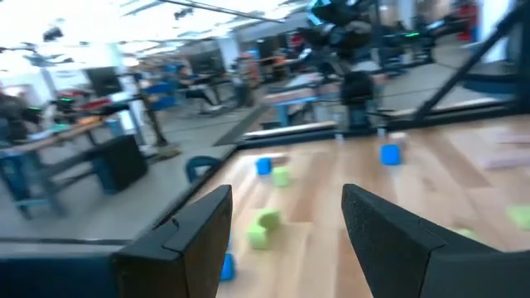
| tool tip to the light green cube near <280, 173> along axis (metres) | 0.41 |
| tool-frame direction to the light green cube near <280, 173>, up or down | down |
